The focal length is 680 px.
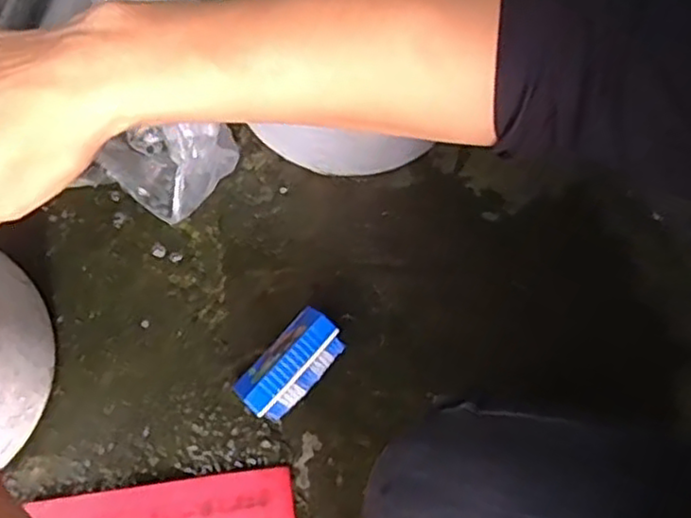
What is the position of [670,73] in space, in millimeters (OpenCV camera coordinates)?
(122, -70, 260)

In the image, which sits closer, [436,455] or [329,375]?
[436,455]

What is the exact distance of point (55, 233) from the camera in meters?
0.701

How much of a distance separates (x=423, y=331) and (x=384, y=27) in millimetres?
482

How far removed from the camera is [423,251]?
72.0 centimetres

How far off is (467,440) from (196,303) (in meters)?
0.414

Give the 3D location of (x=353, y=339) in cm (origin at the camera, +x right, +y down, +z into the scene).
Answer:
(0.8, 8.2, 69.4)

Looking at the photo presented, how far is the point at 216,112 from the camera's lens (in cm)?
27.1

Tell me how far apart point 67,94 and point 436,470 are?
0.769ft

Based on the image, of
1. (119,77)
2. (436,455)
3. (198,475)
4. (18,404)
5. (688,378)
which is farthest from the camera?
(688,378)

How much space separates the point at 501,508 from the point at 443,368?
38.5cm

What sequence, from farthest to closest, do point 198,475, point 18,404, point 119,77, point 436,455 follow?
1. point 198,475
2. point 18,404
3. point 436,455
4. point 119,77

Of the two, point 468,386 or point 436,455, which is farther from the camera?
point 468,386

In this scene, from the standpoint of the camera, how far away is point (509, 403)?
0.702 metres

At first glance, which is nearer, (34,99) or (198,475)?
(34,99)

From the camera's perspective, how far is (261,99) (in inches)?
10.54

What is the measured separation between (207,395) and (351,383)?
0.468 feet

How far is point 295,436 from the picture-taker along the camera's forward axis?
0.671 meters

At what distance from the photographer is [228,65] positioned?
0.257 meters

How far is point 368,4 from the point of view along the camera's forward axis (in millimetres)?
265

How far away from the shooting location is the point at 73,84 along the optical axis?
0.254 metres

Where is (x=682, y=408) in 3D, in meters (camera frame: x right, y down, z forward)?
(0.347, 0.155, 0.712)

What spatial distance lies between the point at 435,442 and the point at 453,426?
14mm
